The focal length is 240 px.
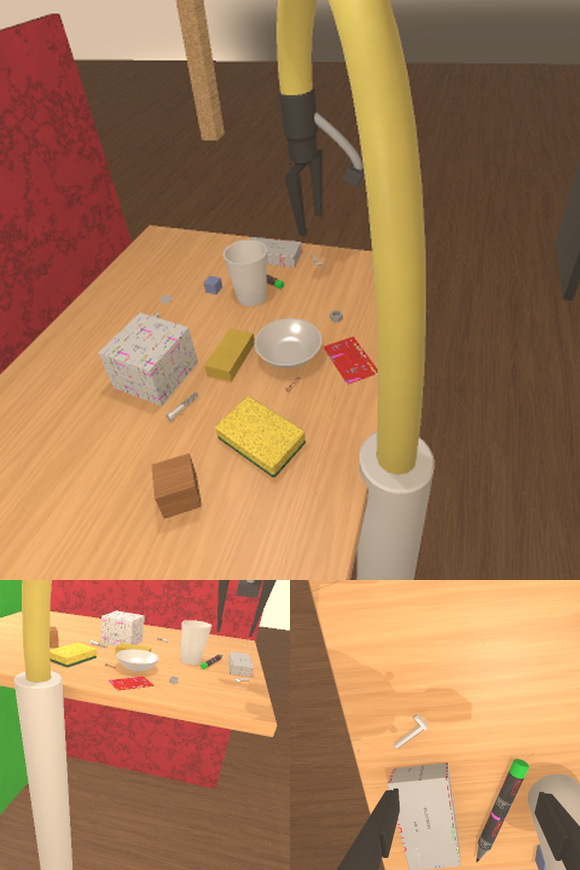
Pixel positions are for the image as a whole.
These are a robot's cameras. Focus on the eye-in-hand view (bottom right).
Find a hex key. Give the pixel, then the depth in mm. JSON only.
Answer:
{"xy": [412, 733], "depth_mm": 212}

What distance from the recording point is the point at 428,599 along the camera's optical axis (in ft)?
0.581

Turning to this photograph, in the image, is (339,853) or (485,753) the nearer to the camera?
(485,753)

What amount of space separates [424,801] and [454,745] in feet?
0.183

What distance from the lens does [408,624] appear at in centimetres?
18.4

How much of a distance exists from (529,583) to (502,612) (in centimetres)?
2.6

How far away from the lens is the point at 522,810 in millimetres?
243

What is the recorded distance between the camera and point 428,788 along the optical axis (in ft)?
0.681

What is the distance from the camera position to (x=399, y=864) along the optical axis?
11.01 inches

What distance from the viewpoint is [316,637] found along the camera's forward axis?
3.004 ft

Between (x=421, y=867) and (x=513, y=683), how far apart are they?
7.95 inches

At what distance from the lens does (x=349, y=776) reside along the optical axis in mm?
1137

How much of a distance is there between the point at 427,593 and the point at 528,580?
73 mm

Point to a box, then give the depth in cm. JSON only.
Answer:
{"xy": [426, 816], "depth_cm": 21.9}

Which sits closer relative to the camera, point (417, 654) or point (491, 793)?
point (417, 654)

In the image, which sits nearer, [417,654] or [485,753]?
[417,654]

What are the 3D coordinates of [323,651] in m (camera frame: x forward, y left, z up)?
(0.933, 0.421, 0.279)

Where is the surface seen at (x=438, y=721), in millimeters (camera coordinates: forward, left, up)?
(212, -3, 3)

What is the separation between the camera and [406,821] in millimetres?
222

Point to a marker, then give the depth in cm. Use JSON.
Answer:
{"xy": [501, 806], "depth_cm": 22.5}
